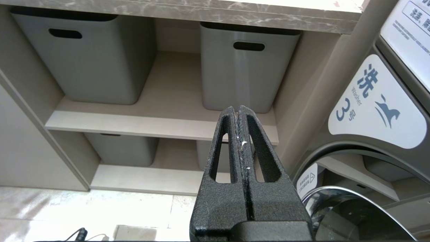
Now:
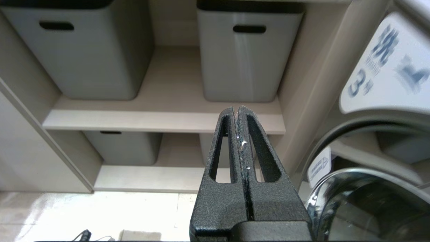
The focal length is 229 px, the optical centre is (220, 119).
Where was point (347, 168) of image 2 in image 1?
[329, 186]
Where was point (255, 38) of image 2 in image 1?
[254, 55]
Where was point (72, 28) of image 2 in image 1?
[80, 36]
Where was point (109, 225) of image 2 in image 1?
[104, 222]
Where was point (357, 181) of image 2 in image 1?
[339, 197]
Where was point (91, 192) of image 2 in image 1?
[88, 190]
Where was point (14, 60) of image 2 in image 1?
[22, 63]
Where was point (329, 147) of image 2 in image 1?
[316, 164]
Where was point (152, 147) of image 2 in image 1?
[149, 150]
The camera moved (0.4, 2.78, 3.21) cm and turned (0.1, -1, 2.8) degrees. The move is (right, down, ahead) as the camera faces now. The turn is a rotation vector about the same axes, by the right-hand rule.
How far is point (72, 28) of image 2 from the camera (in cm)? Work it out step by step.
Match in image 1: (80, 36)
Lens distortion: small
Without the rotation = (80, 36) rotated by (-0.1, 1, -2.8) degrees = (82, 44)
Shift in y = 44 - 28 = 16 px
Pixels from centre = 44 - 119 = -75 px
Depth = (focal length × move down - pixels from centre × move ahead) / shift = (229 × 2.78 - (-75) × 3.21) / 16 = (636.62 - (-240.75)) / 16 = 877.37 / 16 = 54.8 cm
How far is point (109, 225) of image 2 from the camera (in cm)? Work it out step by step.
Match in image 1: (104, 222)
Lens distortion: small
Without the rotation = (104, 222) rotated by (-0.1, 1, -2.8) degrees = (114, 227)
Shift in x = 114 - 109 = 5 px, too small to triangulate
Estimated depth ≈ 89.2 cm
